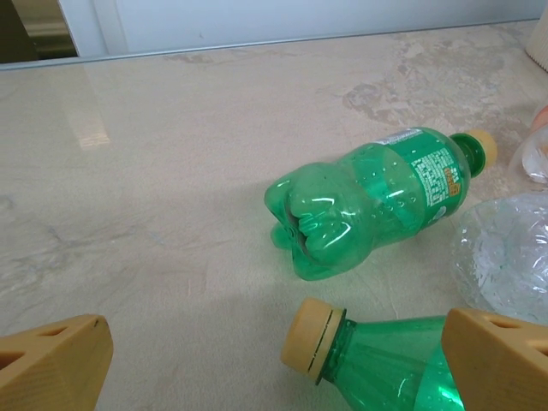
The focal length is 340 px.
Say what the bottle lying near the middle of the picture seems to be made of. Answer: It seems to be made of thin, see-through plastic.
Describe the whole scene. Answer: A pale, marble-patterned surface fills most of the view, with two green bottles lying on their sides toward the right. Clear, see-through items are partly visible at the right edge, and a light-coloured panel runs along the back. Two tan gripper fingers reach in from the bottom corners.
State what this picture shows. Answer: Two green bottles with yellowish caps lie on a pale marbled surface, with some clear items at the right edge and tan gripper fingers in the lower corners.
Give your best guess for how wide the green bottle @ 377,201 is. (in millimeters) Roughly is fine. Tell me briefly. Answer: 57 mm
